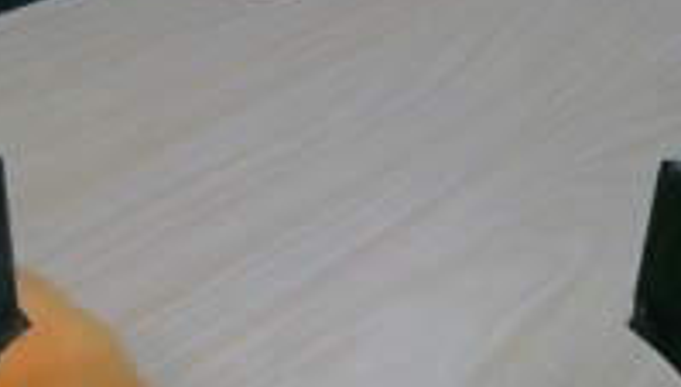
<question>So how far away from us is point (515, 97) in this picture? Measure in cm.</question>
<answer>Somewhere near 37.5 centimeters.</answer>
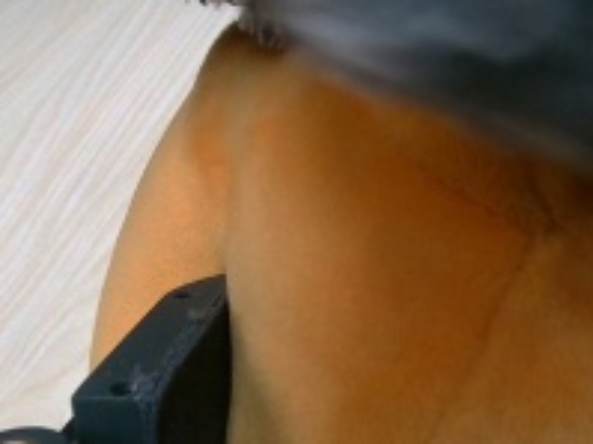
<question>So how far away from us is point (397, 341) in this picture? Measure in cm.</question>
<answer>Somewhere near 7.4 centimeters.</answer>
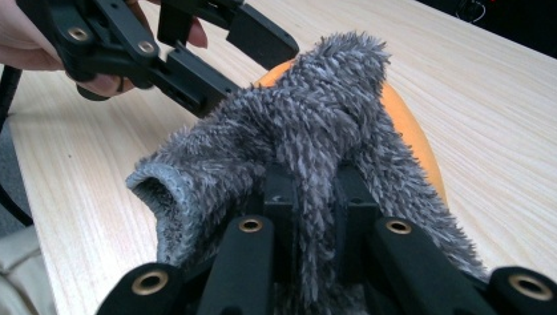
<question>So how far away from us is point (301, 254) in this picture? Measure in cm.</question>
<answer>Somewhere near 7.9 centimeters.</answer>
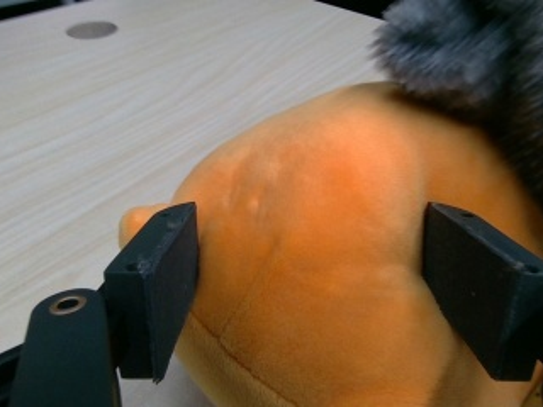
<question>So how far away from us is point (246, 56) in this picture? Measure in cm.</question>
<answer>Somewhere near 34.5 centimeters.</answer>
